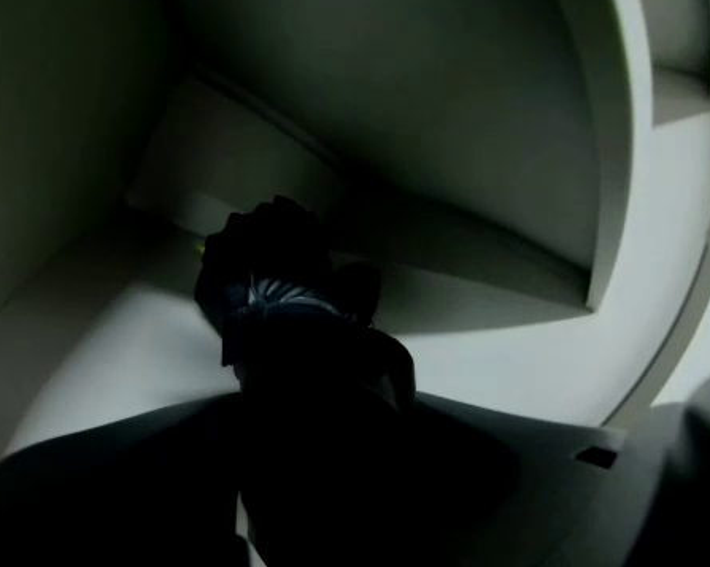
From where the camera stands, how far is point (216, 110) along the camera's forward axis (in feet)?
0.79

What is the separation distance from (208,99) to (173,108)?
0.155 feet

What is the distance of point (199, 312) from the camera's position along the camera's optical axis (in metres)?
0.20

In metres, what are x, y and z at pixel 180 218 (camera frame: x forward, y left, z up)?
(0.278, 0.244, 0.094)

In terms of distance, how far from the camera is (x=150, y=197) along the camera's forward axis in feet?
0.80

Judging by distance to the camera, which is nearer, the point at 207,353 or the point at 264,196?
the point at 207,353

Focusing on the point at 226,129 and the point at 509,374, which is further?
the point at 226,129

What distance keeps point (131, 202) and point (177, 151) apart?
9.6cm

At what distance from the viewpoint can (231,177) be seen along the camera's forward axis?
0.29 metres

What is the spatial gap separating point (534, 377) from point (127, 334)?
0.28 m

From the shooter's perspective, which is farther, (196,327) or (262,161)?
(262,161)

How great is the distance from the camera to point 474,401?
0.525ft

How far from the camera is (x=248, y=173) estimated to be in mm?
301

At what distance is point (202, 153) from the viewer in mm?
257

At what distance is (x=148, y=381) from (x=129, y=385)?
1.3 centimetres

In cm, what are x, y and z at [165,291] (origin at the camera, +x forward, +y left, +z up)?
(18.2, 17.5, -0.8)

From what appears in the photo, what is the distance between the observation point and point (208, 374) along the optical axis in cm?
15.1

